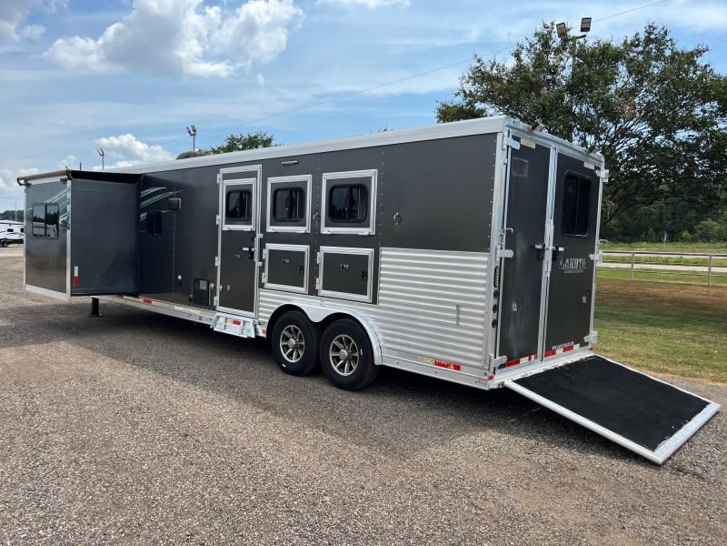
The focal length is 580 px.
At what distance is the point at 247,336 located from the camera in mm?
7262

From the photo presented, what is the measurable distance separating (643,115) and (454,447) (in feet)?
33.8

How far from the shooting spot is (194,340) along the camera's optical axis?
8859 millimetres

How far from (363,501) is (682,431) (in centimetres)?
298

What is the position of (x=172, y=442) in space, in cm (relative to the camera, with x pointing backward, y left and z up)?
(-454, 149, -132)

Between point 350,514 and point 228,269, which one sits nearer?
point 350,514

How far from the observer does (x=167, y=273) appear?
28.6 feet

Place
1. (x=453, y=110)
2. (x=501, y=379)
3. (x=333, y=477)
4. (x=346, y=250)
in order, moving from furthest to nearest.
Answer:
(x=453, y=110) → (x=346, y=250) → (x=501, y=379) → (x=333, y=477)

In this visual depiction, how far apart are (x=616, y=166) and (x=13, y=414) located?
11.9 m

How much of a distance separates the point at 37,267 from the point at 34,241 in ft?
1.49

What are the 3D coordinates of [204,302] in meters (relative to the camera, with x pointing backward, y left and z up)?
(-8.02, 2.19, -0.41)

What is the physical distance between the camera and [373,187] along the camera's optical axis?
19.4 feet

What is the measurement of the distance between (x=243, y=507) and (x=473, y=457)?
5.94ft

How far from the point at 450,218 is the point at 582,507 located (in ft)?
8.55

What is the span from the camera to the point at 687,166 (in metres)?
12.3

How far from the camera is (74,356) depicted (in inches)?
295

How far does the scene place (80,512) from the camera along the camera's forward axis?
3.45 m

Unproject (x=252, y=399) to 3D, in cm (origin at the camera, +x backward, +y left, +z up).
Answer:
(-575, 110, -125)

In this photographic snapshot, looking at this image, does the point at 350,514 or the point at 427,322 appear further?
the point at 427,322

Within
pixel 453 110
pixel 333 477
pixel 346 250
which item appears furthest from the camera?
pixel 453 110

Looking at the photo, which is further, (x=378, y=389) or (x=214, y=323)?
(x=214, y=323)

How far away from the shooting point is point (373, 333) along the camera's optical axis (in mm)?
5844

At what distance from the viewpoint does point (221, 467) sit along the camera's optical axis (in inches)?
161
